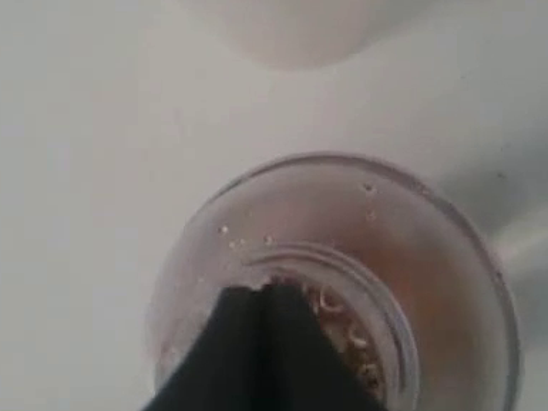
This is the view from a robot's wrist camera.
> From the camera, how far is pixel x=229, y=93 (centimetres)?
Close to 35.5 centimetres.
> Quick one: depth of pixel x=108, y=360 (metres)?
It's roughly 0.357 metres from the lens.
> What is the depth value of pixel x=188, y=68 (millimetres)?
Around 362 millimetres.
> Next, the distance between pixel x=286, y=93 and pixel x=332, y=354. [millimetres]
I'd say 263 millimetres.
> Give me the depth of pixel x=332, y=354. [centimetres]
9.5 centimetres from the camera.
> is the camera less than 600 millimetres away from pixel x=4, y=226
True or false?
True.
